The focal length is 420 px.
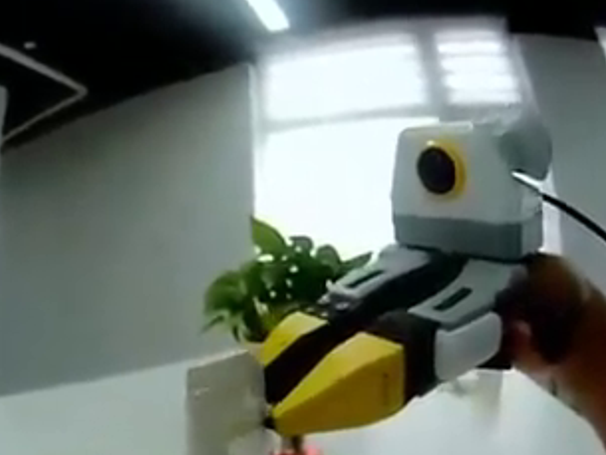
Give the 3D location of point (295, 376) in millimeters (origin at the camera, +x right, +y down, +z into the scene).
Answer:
(-2, 56, 154)

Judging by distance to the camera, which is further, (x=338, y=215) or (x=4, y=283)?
(x=4, y=283)

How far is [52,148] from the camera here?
10.296 ft

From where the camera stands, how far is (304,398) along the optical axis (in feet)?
0.406

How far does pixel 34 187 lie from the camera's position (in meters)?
3.120

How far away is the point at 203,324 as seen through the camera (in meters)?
2.498

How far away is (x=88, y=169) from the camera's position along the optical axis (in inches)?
116.60

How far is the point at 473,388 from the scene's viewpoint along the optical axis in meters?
0.919

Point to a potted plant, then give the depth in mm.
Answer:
(279, 289), 809 mm

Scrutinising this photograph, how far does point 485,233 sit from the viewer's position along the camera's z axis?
183mm

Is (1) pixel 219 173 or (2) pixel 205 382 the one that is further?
(1) pixel 219 173

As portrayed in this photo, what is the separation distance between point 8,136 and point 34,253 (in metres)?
1.192

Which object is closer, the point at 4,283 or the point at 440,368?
the point at 440,368

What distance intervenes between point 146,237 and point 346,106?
1.569 m

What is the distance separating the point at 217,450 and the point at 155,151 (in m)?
2.955

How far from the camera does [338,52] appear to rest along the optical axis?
2616 millimetres

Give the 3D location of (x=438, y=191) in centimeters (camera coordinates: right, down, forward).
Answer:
(6.5, -1.9, 19.6)

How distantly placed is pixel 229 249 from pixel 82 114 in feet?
6.014
